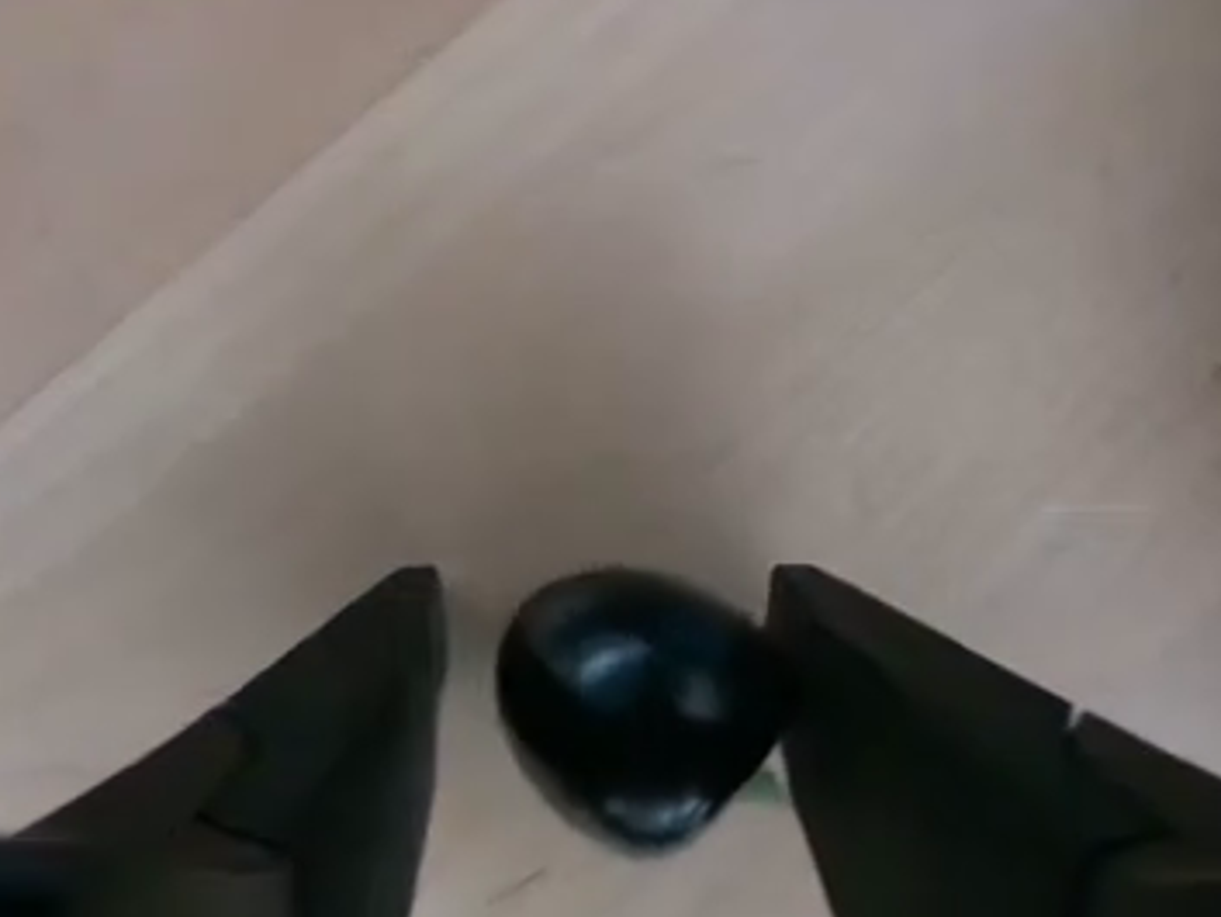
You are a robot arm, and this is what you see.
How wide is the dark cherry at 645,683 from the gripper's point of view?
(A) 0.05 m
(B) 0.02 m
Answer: B
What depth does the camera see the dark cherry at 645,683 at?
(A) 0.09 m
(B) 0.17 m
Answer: A
